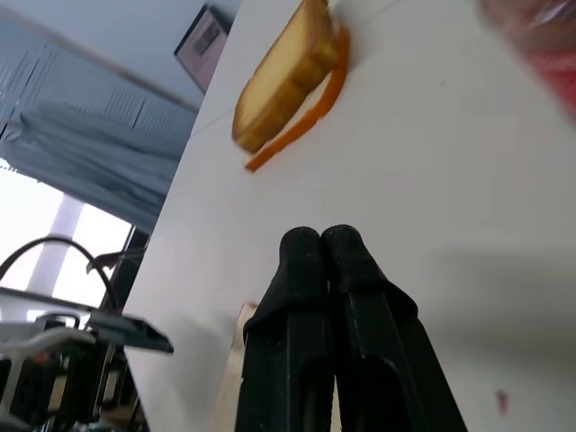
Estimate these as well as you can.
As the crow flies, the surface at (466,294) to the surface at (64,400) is 26 centimeters.
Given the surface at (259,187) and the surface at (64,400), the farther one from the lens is the surface at (259,187).
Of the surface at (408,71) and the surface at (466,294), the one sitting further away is the surface at (408,71).
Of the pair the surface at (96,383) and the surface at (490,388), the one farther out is the surface at (96,383).
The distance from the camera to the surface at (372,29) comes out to 27 centimeters.
